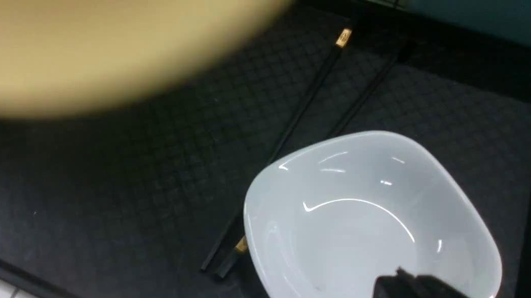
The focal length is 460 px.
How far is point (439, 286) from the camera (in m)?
0.102
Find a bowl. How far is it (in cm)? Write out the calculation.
Position in the image: (361, 210)
Endpoints: (264, 288), (465, 194)
Size in the image = sqrt((465 - 264)**2 + (288 - 194)**2) = 222 px
Real size ~ 13.1 cm
Depth = focal length * real size / size in the image = 460 * 13.1 / 222 = 27.1 cm
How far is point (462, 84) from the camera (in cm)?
35.6
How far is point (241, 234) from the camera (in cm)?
29.4
